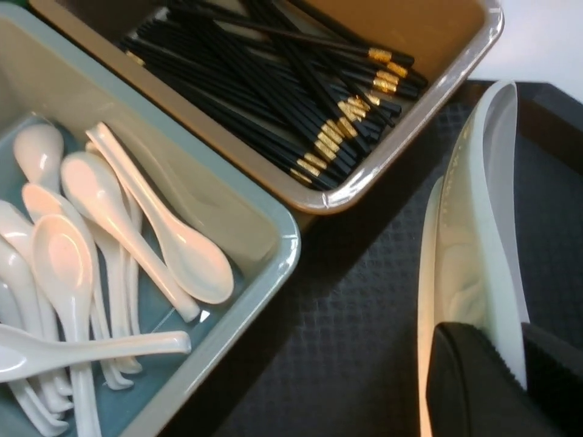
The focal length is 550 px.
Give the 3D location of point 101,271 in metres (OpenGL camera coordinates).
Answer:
(-0.140, -0.039, -0.399)

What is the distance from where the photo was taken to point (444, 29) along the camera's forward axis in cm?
43.8

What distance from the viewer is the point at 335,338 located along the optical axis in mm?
386

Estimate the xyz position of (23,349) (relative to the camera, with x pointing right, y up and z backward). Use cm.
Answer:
(-17.6, -8.7, -35.5)

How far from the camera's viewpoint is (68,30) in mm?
382

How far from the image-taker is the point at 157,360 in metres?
0.380

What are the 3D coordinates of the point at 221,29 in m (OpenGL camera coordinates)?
(-0.063, 0.168, -0.489)

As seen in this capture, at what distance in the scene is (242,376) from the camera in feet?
1.230

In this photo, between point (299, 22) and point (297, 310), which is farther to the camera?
point (299, 22)

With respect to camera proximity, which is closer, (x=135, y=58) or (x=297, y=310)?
(x=297, y=310)

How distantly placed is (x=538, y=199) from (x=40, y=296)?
37.7 centimetres

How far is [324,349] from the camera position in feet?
1.257

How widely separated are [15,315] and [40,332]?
0.073ft

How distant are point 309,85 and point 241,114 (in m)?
0.063

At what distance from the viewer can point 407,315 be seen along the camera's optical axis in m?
0.395

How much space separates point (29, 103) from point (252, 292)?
26.5cm

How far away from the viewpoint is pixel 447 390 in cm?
10.4

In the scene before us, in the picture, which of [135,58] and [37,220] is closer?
[37,220]

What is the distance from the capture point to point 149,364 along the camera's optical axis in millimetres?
379

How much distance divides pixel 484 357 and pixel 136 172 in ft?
1.108

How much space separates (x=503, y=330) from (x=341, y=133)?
1.165 feet
